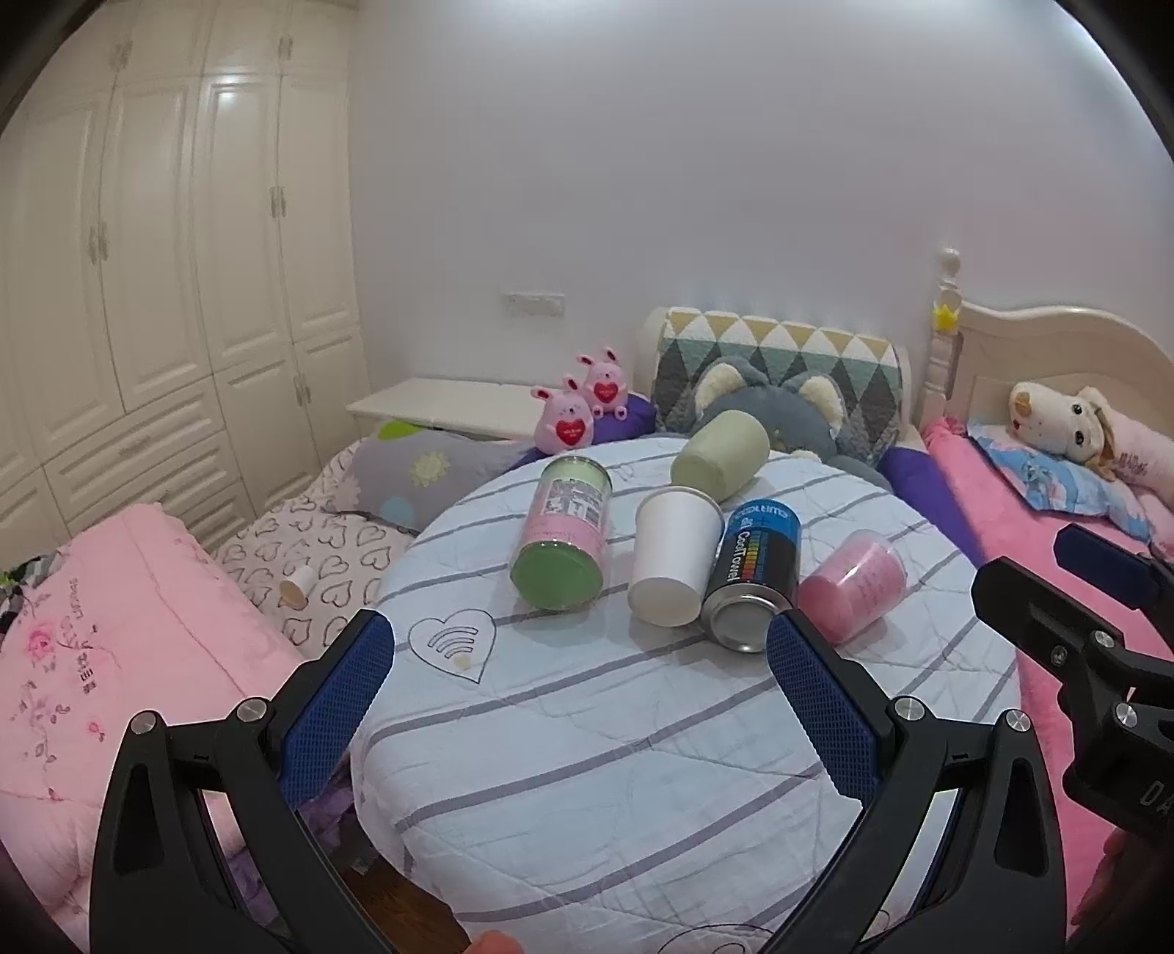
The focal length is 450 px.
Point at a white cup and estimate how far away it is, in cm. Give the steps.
Position in the image: (679, 521)
Endpoints: (662, 626), (685, 487)
Apparent size = sqrt((685 - 662)^2 + (626 - 487)^2) = 141 px
Real size: about 10.5 cm
Depth = focal length * real size / apparent size = 450 * 10.5 / 141 = 33.5 cm
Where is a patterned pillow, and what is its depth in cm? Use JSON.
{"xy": [784, 349], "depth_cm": 103.6}
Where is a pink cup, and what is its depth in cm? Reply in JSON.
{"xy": [858, 584], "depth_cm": 25.8}
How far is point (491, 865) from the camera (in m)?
0.16
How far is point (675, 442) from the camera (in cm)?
58.1
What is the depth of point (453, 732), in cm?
23.0
